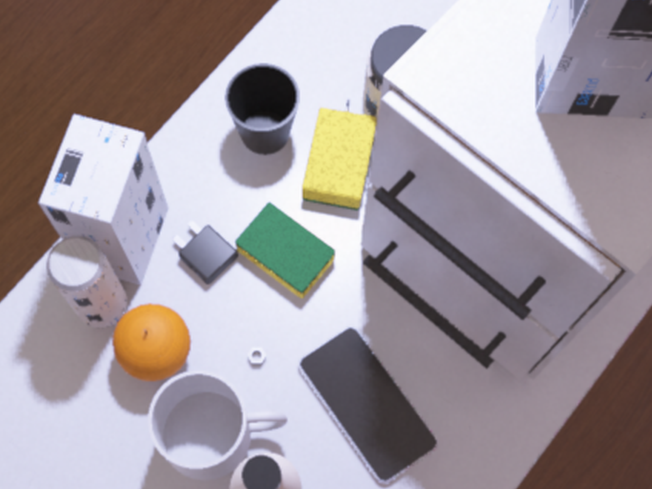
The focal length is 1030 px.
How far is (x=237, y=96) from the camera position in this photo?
1067 millimetres

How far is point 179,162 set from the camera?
1099 millimetres

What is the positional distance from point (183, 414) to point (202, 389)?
1.23 inches

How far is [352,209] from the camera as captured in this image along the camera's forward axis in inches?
42.63

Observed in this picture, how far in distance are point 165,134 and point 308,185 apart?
6.86 inches

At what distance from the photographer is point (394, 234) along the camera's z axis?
3.165 feet

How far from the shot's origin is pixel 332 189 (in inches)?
41.54

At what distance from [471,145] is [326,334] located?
0.348m

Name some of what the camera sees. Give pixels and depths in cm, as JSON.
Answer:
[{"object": "plug", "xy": [206, 252], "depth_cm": 104.6}, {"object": "sponge", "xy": [339, 159], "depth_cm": 106.7}, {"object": "mug", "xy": [205, 425], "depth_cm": 100.0}, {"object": "cup", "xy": [263, 106], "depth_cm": 111.0}]

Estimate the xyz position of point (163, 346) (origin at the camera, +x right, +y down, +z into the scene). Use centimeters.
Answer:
(-15.3, 9.6, 96.2)

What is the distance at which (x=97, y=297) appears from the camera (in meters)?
0.947

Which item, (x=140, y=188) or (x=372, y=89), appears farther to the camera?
(x=372, y=89)

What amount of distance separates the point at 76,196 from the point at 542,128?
1.310ft

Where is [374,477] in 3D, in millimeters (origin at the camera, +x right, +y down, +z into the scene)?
(46, 224, 988)

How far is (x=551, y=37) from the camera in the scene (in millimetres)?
716

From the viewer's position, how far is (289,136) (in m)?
1.112
